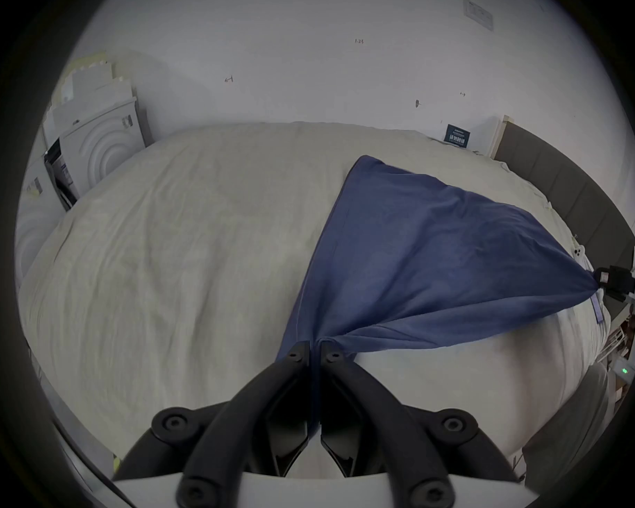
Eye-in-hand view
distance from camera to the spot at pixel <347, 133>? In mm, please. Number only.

638

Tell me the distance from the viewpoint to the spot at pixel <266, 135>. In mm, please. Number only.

578

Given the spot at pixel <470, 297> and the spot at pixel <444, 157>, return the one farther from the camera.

spot at pixel <444, 157>

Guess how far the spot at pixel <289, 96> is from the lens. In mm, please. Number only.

779

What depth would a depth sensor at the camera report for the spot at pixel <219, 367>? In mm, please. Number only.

138

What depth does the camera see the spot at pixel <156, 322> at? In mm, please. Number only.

155

